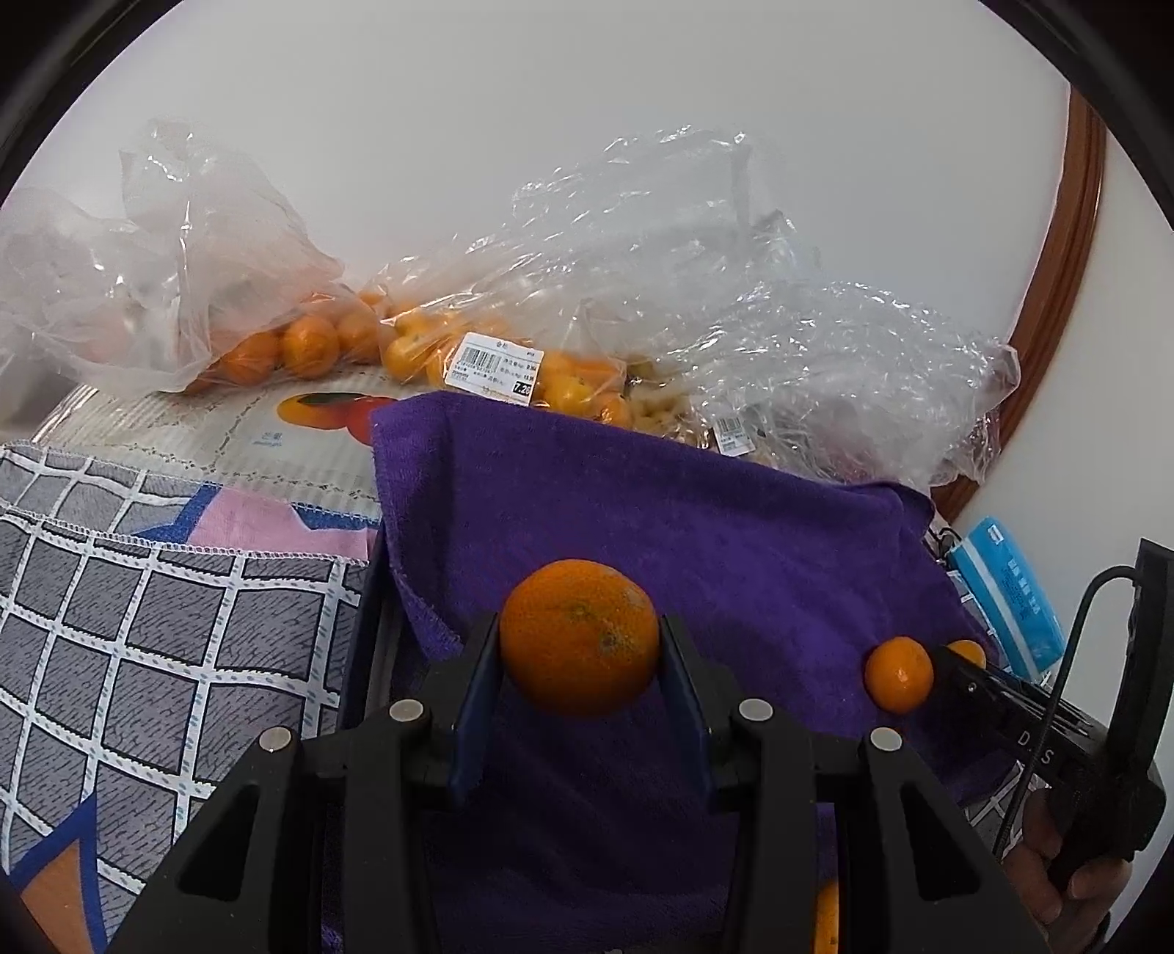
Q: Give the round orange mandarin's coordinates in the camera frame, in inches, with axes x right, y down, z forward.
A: (0.0, 1.1, 3.9)
